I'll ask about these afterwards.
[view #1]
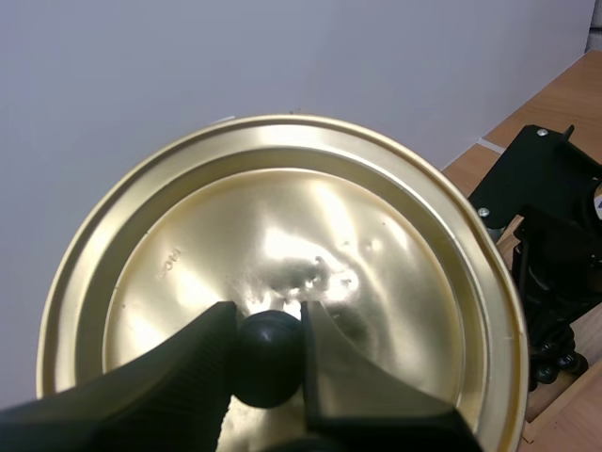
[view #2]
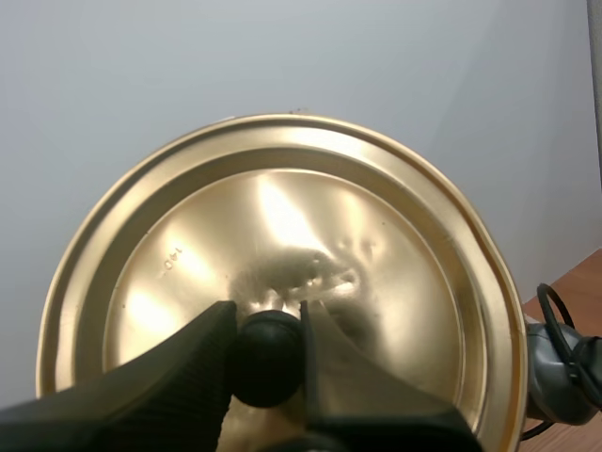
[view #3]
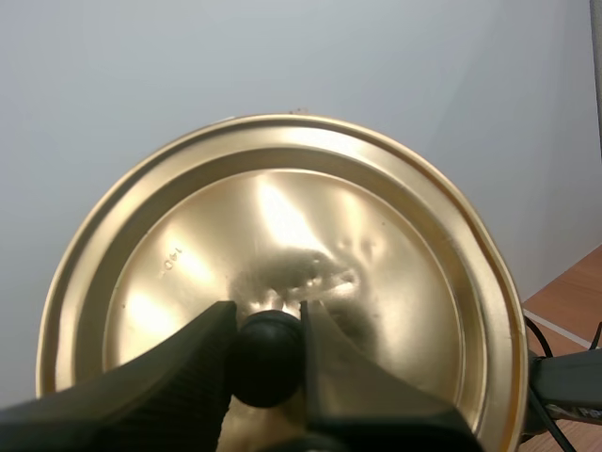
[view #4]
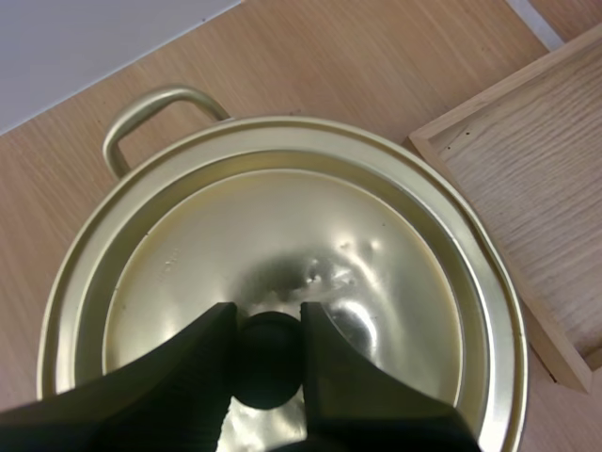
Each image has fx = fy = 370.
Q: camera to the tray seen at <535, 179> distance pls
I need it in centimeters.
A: Approx. 21.5 cm
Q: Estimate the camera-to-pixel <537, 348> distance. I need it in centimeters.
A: Approx. 20.1 cm
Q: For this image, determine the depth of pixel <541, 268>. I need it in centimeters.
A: Approx. 20.6 cm
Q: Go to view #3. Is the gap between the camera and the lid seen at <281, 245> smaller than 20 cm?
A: Yes
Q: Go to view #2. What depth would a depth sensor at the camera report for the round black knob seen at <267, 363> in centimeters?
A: Approx. 11.3 cm
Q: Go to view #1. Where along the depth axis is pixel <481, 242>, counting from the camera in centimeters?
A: Approx. 13.0 cm
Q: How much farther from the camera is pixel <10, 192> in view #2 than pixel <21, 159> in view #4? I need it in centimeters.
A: 12.2 cm
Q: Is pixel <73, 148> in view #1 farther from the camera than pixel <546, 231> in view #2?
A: No
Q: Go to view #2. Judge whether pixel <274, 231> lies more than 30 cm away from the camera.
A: No
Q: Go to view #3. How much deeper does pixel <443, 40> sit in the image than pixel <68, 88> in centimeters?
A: Approx. 13.2 cm
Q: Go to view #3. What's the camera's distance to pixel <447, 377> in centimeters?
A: Approx. 13.5 cm
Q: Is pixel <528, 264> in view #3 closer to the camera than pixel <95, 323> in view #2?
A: No
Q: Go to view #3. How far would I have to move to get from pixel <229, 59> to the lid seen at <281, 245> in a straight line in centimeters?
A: Approx. 32.5 cm
